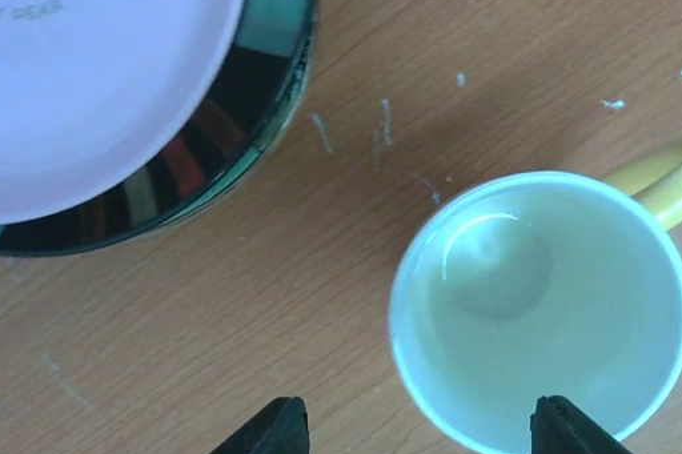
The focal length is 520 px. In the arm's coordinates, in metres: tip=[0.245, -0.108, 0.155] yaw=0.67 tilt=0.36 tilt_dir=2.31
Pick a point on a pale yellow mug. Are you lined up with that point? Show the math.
Pale yellow mug: at (542, 284)
Going straight down, the gripper lands at: (421, 348)
Gap right in the picture ≈ 0.052 m
Gap up in the picture ≈ 0.005 m
Picture right, in the arm's axes = (cos(yaw), sin(yaw)) = (cos(0.67), sin(0.67)) = (0.784, 0.621)
Picture up, in the arm's axes = (-sin(yaw), cos(yaw)) = (-0.621, 0.784)
Move = gap right * picture right + gap up * picture up = 0.052 * (0.784, 0.621) + 0.005 * (-0.621, 0.784) = (0.038, 0.036) m
Target = tip + move = (0.245, -0.108) + (0.038, 0.036) = (0.283, -0.072) m
Distance to move = sqrt(0.038^2 + 0.036^2) = 0.052 m
Lined up (within 0.02 m)? 0.052 >= 0.02, so no
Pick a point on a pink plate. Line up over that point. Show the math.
Pink plate: at (113, 13)
Going straight down, the gripper lands at: (421, 348)
Gap right in the picture ≈ -0.113 m
Gap up in the picture ≈ 0.111 m
Picture right, in the arm's axes = (cos(yaw), sin(yaw)) = (cos(0.67), sin(0.67)) = (0.784, 0.621)
Picture up, in the arm's axes = (-sin(yaw), cos(yaw)) = (-0.621, 0.784)
Move = gap right * picture right + gap up * picture up = -0.113 * (0.784, 0.621) + 0.111 * (-0.621, 0.784) = (-0.158, 0.017) m
Target = tip + move = (0.245, -0.108) + (-0.158, 0.017) = (0.087, -0.091) m
Distance to move = sqrt((-0.158)^2 + 0.017^2) = 0.159 m
Lined up to begin with (within 0.02 m)? 0.159 >= 0.02, so no
